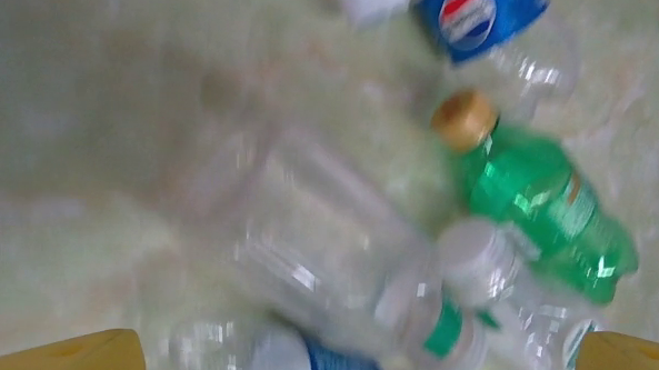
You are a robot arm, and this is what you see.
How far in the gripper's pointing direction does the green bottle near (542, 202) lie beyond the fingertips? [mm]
about 124 mm

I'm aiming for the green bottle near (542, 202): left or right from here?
right

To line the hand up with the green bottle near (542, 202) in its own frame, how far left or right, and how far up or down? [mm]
right by 93 mm, then down by 42 mm

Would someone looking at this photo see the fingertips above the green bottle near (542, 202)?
no

